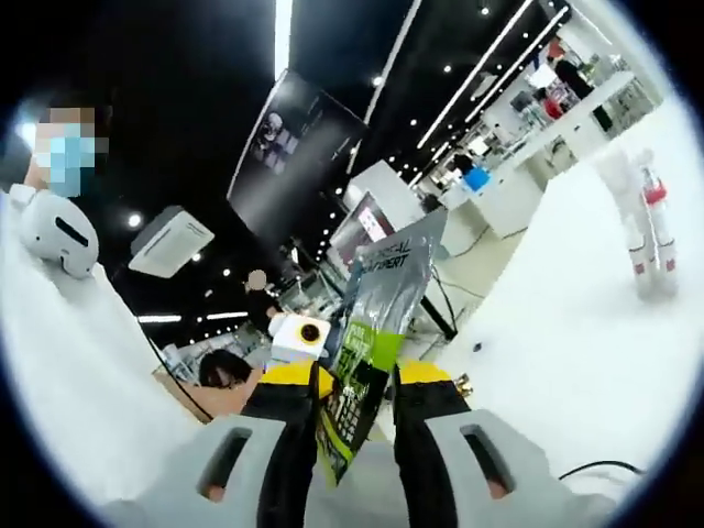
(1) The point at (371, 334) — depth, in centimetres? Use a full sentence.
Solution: In camera coordinates, the point at (371, 334) has a depth of 12 centimetres.
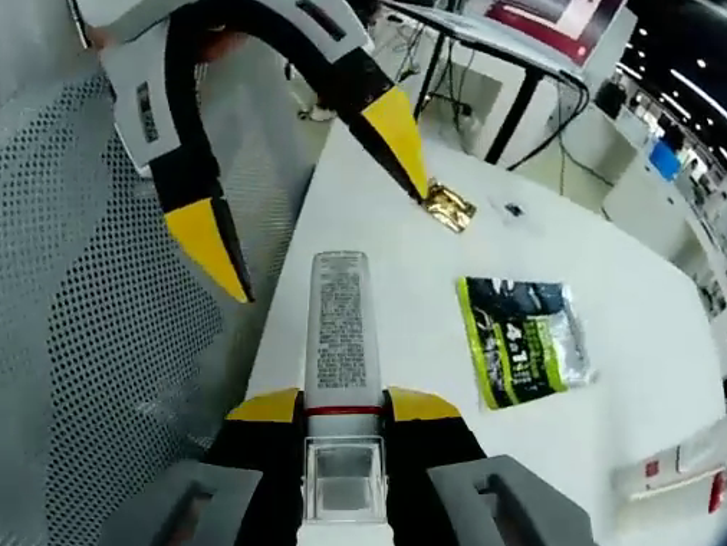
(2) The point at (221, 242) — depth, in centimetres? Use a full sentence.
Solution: In camera coordinates, the point at (221, 242) has a depth of 10 centimetres.
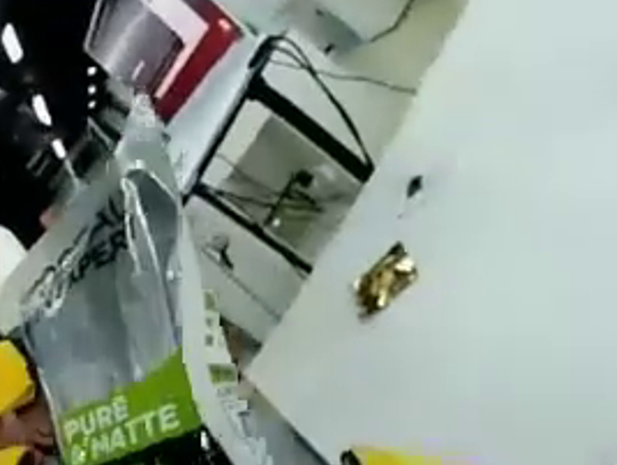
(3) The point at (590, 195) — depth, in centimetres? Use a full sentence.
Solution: In camera coordinates, the point at (590, 195) has a depth of 27 centimetres.
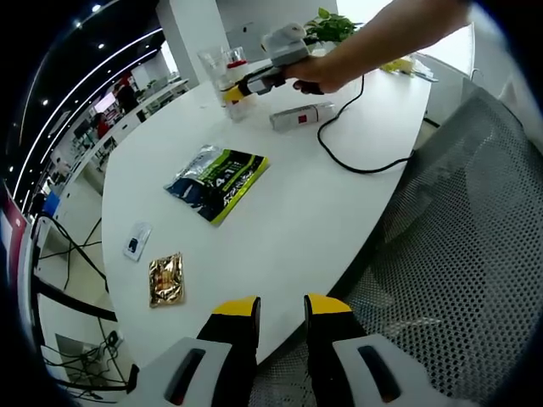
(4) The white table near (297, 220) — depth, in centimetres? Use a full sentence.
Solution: In camera coordinates, the white table near (297, 220) has a depth of 19 centimetres.
